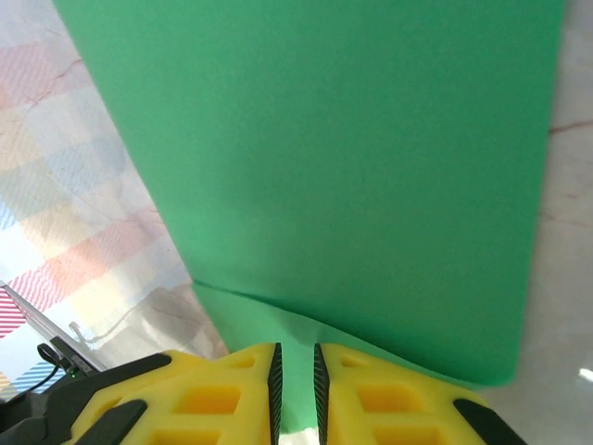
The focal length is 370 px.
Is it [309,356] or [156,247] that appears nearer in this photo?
[309,356]

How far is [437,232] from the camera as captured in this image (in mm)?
62

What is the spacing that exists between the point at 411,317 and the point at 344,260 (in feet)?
0.060

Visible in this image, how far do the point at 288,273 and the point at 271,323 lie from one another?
1.02 inches

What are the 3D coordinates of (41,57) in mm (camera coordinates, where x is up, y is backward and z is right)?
(53, -115, -80)

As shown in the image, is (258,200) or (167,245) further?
(167,245)

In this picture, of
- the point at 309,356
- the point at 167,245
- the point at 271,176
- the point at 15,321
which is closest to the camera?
the point at 271,176

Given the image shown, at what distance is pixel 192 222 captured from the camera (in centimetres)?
11.0

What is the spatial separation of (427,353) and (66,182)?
0.161 m

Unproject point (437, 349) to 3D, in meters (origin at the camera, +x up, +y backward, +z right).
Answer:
(-0.026, -0.075, 0.030)

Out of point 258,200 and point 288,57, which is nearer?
point 288,57

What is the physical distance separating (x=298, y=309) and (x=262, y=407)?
0.038 m

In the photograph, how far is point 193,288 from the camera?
5.31 inches

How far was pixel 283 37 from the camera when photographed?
6.0 centimetres

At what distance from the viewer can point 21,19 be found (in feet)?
0.362

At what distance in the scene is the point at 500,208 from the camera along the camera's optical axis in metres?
0.053

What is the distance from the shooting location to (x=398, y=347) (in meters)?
0.082

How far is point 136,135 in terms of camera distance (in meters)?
0.104

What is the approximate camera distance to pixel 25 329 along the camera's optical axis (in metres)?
0.665

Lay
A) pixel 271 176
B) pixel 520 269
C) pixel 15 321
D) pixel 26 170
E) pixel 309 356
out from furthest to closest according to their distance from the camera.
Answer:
pixel 15 321 → pixel 26 170 → pixel 309 356 → pixel 271 176 → pixel 520 269

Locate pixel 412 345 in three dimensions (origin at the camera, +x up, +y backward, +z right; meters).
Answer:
(-0.026, -0.079, 0.026)

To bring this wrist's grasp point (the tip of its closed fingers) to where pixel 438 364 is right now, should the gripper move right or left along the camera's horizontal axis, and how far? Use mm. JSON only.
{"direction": "right", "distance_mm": 30}

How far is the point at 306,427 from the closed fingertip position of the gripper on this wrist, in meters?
0.061

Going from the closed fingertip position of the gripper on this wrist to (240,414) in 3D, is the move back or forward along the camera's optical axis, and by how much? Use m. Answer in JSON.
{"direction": "back", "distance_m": 0.035}

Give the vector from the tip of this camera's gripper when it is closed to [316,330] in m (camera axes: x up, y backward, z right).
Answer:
(0.006, -0.005, 0.005)

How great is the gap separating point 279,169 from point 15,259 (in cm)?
41.5

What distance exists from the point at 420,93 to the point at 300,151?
26mm
